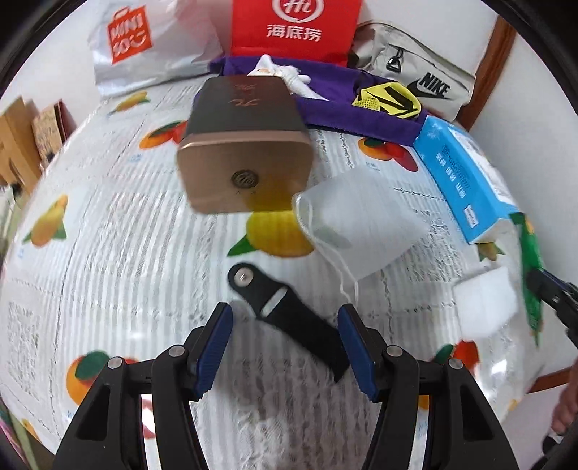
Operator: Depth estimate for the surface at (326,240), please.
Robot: Roughly 15.5 cm from the viewpoint.
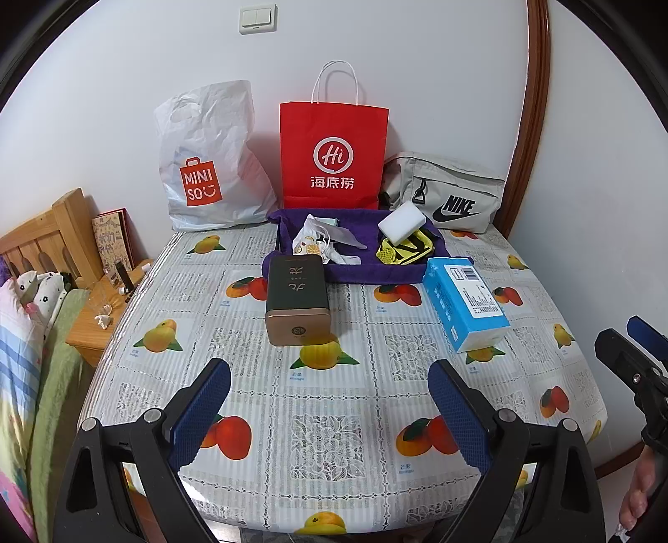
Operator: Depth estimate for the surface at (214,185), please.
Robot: Roughly 45.2 cm from the viewpoint.
